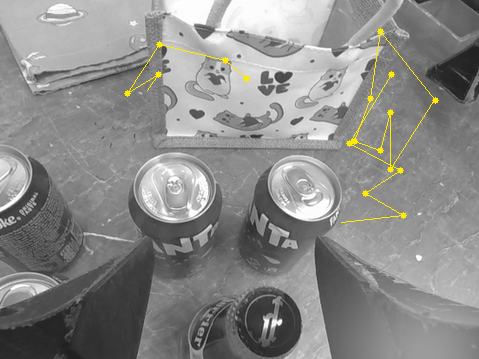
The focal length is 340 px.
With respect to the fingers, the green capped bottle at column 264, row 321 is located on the right.
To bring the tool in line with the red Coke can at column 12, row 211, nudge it left.
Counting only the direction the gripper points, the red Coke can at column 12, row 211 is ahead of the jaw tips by 1.9 in.
